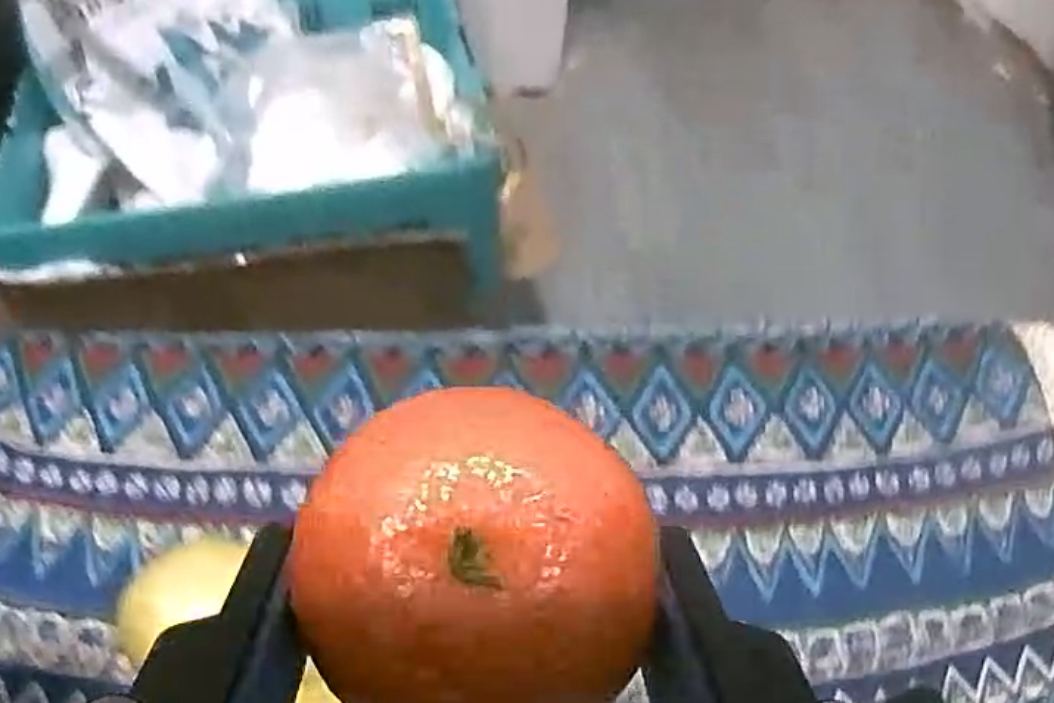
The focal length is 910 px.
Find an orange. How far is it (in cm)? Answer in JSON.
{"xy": [473, 551], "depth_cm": 8.8}
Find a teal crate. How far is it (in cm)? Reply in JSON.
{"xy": [456, 198], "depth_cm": 58.3}
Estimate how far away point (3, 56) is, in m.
0.63
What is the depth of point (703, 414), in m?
0.40
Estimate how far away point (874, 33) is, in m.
1.48
